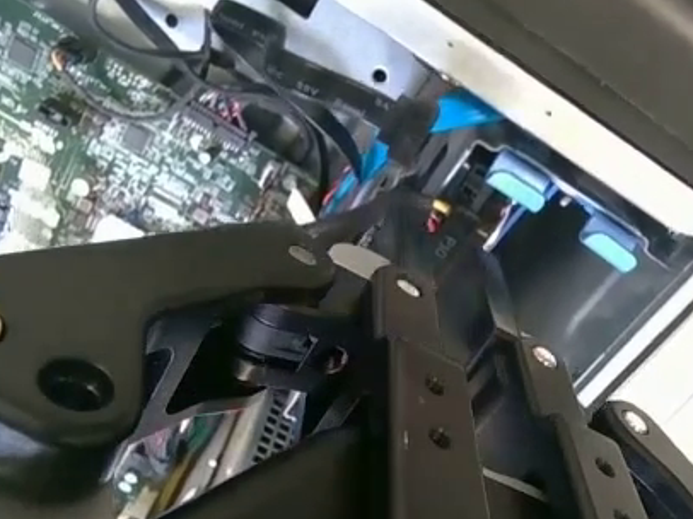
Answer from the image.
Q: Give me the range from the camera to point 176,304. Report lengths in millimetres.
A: 90 millimetres
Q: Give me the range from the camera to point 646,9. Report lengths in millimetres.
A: 145 millimetres
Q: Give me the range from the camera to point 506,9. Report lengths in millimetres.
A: 148 millimetres
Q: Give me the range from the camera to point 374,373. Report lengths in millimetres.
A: 99 millimetres
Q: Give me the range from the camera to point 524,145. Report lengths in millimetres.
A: 176 millimetres
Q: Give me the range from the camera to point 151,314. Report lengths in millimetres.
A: 85 millimetres
